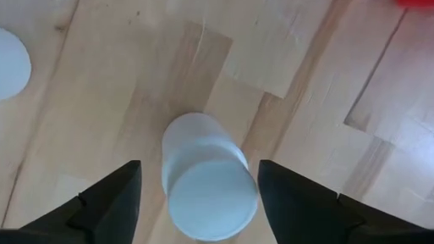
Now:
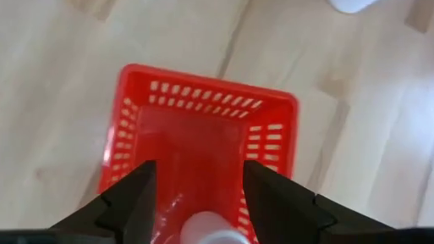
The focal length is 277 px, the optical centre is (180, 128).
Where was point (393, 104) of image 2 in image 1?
out of view
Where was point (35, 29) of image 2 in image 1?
out of view
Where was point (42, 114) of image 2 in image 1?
out of view
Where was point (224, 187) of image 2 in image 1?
out of view
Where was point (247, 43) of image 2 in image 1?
out of view
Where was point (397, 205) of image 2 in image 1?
out of view
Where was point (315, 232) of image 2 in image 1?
on the gripper
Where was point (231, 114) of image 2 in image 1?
out of view
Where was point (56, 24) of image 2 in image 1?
out of view
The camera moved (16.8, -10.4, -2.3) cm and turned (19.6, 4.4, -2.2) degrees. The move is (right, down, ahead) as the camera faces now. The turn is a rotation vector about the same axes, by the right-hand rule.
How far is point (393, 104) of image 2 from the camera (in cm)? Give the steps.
Same point in image 1: out of view, so can't triangulate
Estimated depth ~ 24.8 cm
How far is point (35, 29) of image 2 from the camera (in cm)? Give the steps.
Same point in image 1: out of view, so can't triangulate
Estimated depth ~ 21.1 cm
